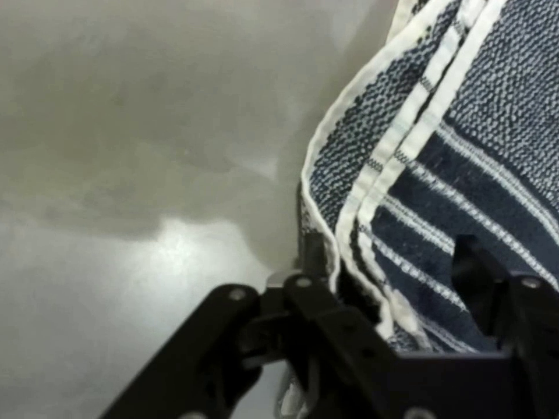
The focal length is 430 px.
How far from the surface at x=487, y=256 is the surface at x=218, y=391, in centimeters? 9.6 cm
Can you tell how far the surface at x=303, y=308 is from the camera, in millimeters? 112 mm
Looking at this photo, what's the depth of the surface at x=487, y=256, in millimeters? 138 mm
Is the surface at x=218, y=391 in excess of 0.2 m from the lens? no
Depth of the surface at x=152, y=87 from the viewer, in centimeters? 15.0 cm
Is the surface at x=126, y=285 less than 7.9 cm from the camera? no
